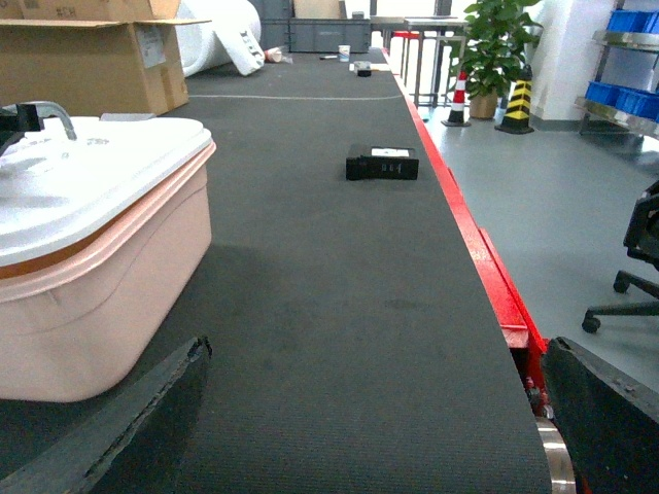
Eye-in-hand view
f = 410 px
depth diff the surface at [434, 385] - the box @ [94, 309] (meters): 0.07
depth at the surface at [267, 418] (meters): 0.33
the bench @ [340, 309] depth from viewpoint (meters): 0.45
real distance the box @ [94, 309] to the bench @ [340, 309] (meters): 0.24
